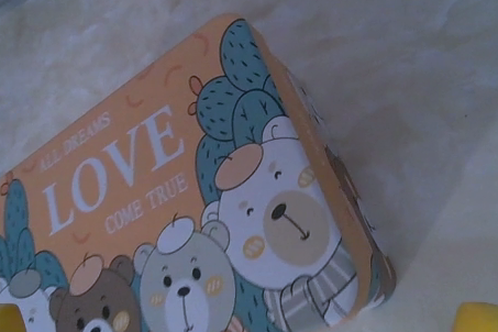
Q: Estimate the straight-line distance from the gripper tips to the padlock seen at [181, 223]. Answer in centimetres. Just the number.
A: 7.9
